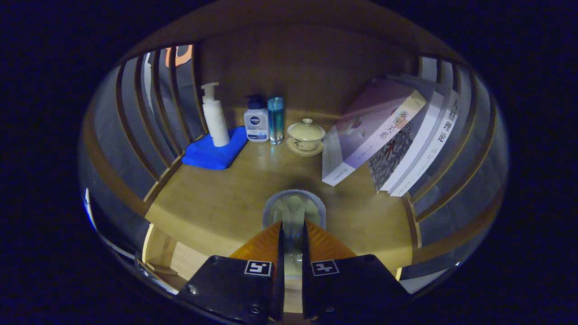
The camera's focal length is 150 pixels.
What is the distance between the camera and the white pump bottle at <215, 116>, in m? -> The depth is 0.274 metres.
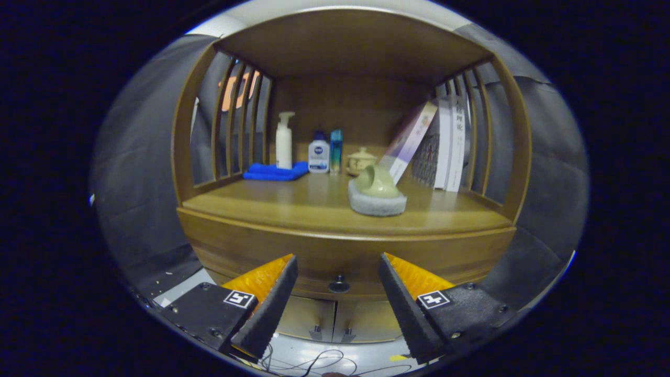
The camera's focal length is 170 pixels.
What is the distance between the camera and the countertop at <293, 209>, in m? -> The depth is 0.209 metres.
